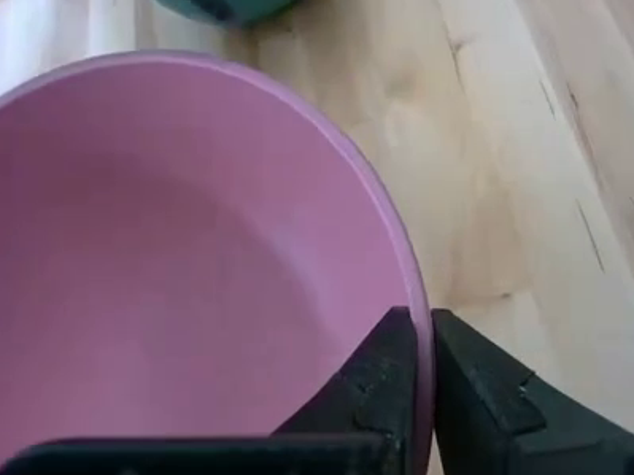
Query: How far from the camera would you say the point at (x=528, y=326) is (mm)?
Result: 231 mm
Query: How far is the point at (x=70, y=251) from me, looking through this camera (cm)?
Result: 15.6 cm
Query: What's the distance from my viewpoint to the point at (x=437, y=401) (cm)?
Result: 8.7 cm
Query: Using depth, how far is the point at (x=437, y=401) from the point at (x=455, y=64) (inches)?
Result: 10.1 in
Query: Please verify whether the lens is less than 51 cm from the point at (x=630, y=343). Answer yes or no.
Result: yes
